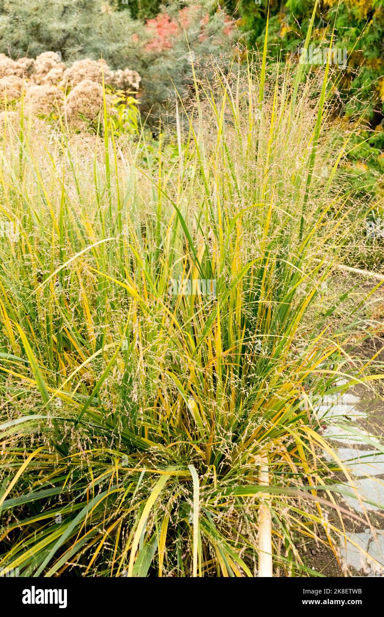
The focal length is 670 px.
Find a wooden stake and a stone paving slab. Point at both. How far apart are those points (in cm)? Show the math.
Wooden stake: pixel (265, 525), depth ≈ 186.7 cm
Stone paving slab: pixel (349, 436), depth ≈ 227.5 cm
Offset in the image plane ≈ 37.2 cm
Depth offset = 227.5 - 186.7 = 40.8 cm
Straight-line distance = √(offset in the image plane² + depth offset²) = √(37.2² + 40.8²) = 55.2 cm
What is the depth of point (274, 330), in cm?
218.9
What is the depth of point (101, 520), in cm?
200.6
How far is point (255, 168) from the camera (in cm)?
218.1
